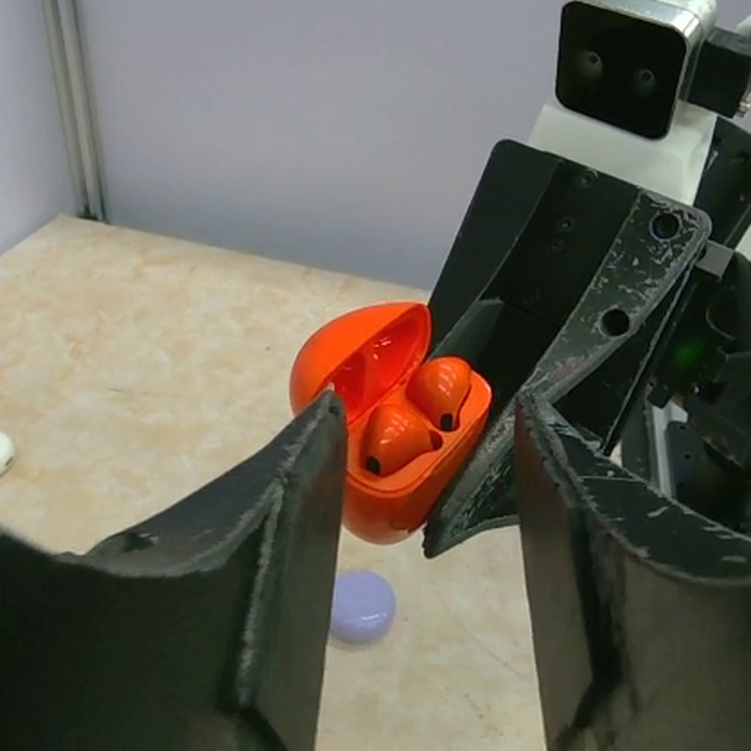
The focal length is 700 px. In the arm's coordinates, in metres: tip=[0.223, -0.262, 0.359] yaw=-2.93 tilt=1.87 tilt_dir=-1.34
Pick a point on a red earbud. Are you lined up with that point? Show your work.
Red earbud: pixel (439, 383)
Where the gripper would land if it went straight down: (428, 438)
Offset right in the picture ≈ 0.002 m
Offset up in the picture ≈ 0.013 m
Picture right, in the arm's axes = (cos(yaw), sin(yaw)) = (cos(-2.93), sin(-2.93)) = (-0.978, -0.210)
Picture up, in the arm's axes = (-sin(yaw), cos(yaw)) = (0.210, -0.978)
Move = offset right * picture right + offset up * picture up = 0.002 * (-0.978, -0.210) + 0.013 * (0.210, -0.978) = (0.001, -0.013) m
Goal = tip + move = (0.223, -0.262) + (0.001, -0.013) = (0.224, -0.275) m
Length of the move = sqrt(0.001^2 + (-0.013)^2) = 0.013 m
Lined up (within 0.02 m)? 0.013 < 0.02, so yes
